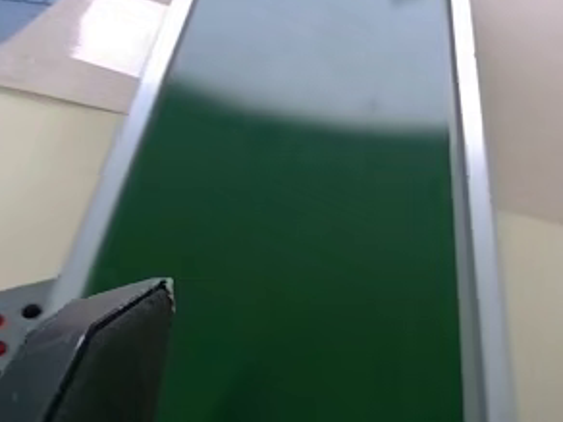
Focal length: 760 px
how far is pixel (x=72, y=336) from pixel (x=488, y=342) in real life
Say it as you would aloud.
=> eight centimetres
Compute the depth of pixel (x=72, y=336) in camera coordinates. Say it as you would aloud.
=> eight centimetres
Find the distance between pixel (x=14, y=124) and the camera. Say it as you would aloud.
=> thirty-three centimetres
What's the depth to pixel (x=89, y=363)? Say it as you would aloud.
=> eight centimetres
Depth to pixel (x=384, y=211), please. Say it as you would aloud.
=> sixteen centimetres
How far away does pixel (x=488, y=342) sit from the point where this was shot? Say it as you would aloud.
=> fourteen centimetres
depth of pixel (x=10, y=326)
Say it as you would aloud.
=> twenty centimetres
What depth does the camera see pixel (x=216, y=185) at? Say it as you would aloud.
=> sixteen centimetres
